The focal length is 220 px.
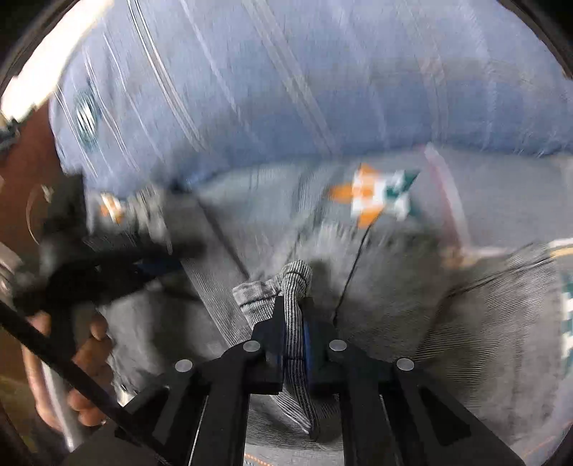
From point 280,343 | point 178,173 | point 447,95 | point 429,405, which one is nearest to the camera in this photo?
point 429,405

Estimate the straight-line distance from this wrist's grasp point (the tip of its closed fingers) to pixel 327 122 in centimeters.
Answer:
22.9

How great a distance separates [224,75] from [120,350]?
0.404 meters

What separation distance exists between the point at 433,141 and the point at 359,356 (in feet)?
0.953

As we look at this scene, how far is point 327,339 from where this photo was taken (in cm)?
8.2

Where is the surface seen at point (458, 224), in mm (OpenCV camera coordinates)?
(175, -22, 182)

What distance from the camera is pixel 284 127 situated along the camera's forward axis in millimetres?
261

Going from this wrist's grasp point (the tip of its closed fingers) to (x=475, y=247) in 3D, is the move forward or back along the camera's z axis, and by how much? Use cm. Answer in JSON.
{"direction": "forward", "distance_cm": 3.3}

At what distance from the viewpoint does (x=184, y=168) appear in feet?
1.099

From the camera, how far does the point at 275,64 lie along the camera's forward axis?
0.195 m

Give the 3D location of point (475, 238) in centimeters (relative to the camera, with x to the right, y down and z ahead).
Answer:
(18.8, -0.8, 16.7)

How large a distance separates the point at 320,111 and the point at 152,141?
0.286m

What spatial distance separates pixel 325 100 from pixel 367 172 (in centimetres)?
10.3

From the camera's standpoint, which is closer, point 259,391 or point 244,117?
point 259,391

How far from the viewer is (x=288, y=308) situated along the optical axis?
0.109 meters

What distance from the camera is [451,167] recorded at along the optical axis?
0.212m

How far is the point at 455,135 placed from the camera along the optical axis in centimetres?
20.3

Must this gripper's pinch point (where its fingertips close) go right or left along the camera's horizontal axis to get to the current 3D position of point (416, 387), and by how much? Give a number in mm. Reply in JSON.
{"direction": "right", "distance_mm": 39}

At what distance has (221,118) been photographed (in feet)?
0.854

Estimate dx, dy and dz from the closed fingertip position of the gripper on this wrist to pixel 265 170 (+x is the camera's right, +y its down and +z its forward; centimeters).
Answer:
(-3.9, -14.8, 18.6)

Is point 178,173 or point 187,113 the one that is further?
point 178,173

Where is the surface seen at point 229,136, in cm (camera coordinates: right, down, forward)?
(-8.9, -15.7, 28.2)

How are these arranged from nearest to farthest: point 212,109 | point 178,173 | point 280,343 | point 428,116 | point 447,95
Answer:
1. point 280,343
2. point 447,95
3. point 428,116
4. point 212,109
5. point 178,173

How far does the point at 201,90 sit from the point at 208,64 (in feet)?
0.133

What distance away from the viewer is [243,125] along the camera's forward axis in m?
0.266

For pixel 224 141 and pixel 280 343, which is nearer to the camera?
pixel 280 343

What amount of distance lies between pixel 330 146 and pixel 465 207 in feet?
0.618
